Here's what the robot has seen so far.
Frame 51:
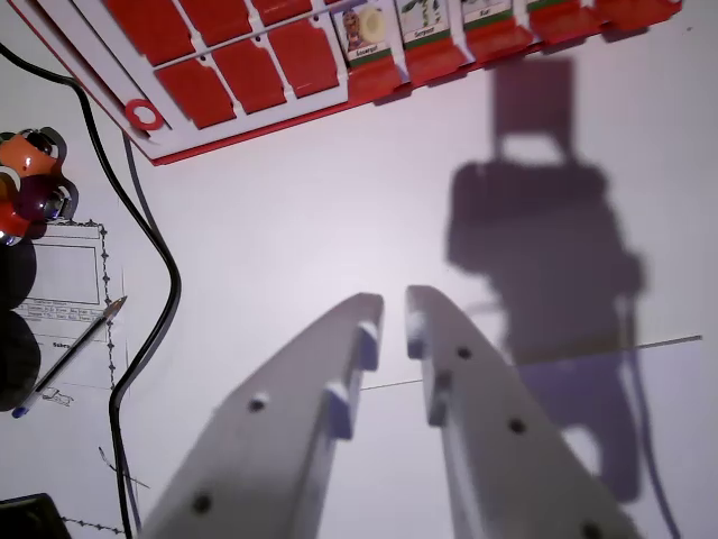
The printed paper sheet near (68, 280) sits 27.8 centimetres from the camera.
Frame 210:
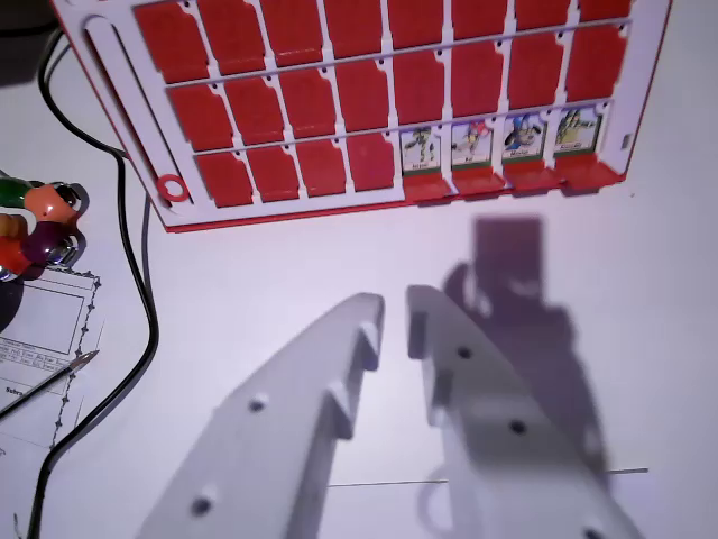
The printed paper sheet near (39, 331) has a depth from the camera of 27.8 centimetres.
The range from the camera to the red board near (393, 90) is 21.8 centimetres.
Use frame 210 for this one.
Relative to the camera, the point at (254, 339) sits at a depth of 26.4 centimetres.
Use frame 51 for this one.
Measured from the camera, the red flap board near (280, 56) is 20.1 centimetres away.
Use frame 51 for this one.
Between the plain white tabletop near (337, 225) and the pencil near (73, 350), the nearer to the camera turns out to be the plain white tabletop.
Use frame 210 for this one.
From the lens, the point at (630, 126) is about 23.1 centimetres away.
